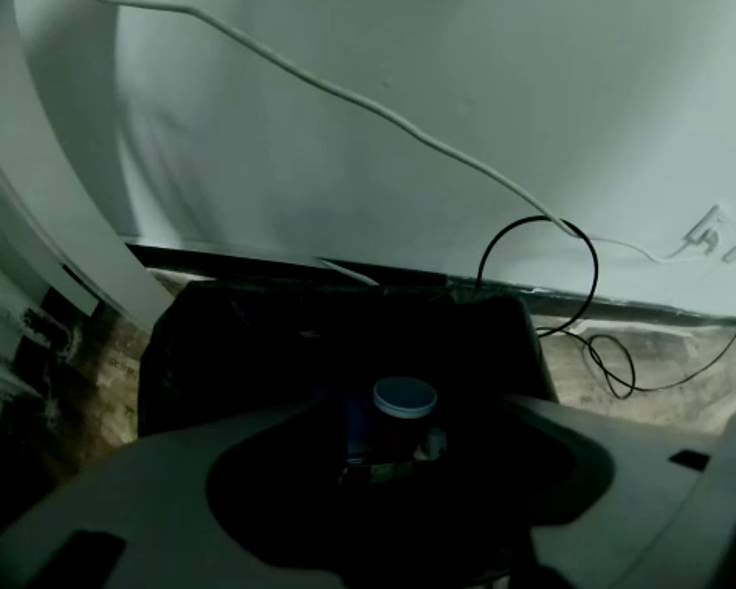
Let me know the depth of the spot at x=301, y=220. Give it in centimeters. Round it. approximately 35 centimeters
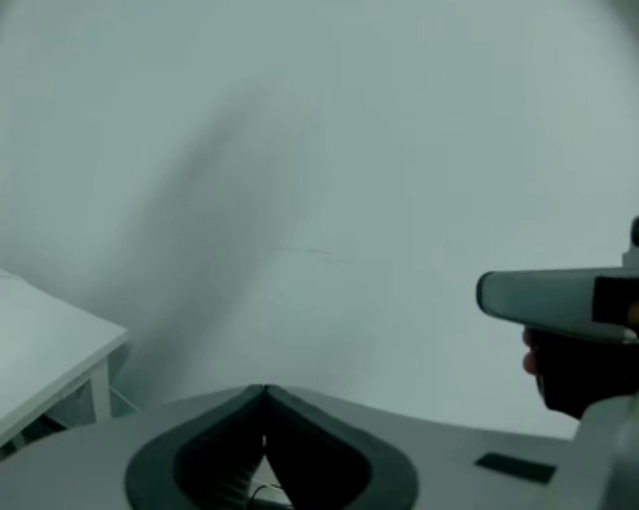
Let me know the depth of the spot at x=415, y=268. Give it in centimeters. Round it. approximately 52 centimeters
